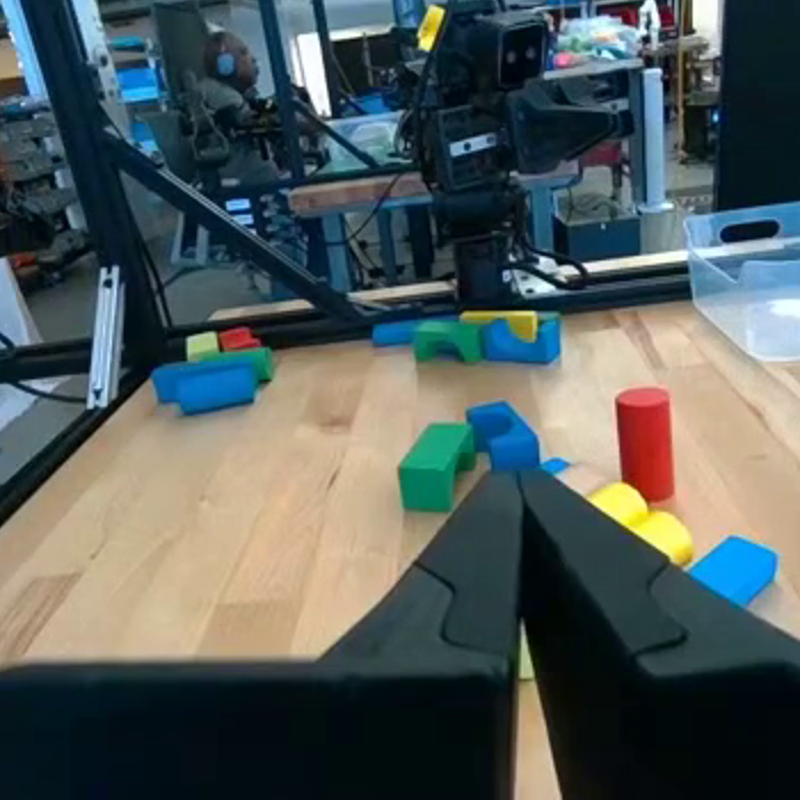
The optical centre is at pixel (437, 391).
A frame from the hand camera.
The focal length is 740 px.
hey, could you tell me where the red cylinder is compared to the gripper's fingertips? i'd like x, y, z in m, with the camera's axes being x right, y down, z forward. (0.101, -0.010, 0.290)
